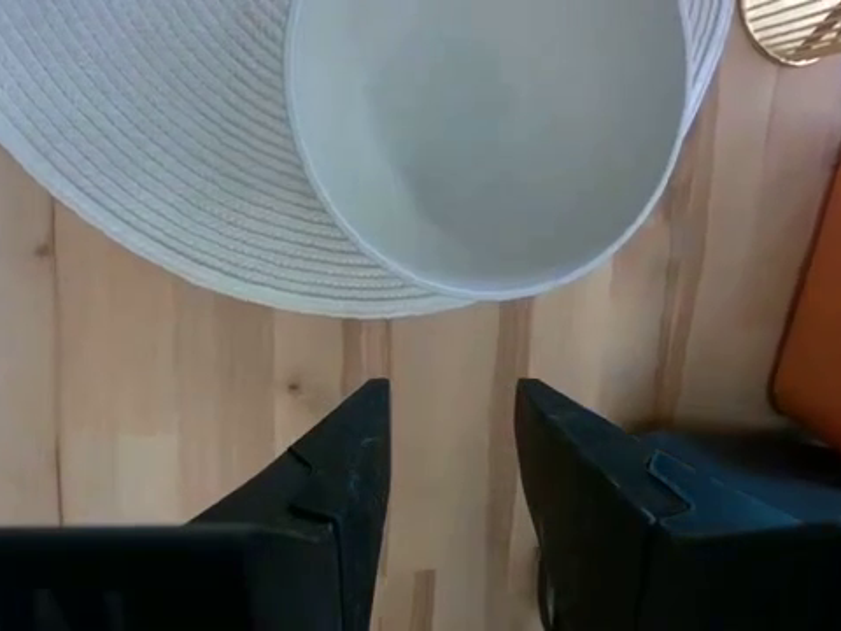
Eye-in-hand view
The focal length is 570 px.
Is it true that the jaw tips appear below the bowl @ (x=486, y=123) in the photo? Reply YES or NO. YES
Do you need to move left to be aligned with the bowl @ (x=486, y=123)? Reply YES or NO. NO
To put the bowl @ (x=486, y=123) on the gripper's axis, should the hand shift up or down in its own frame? up
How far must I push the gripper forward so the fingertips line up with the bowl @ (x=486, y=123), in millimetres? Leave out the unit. 188
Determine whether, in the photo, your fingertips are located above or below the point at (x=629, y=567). above
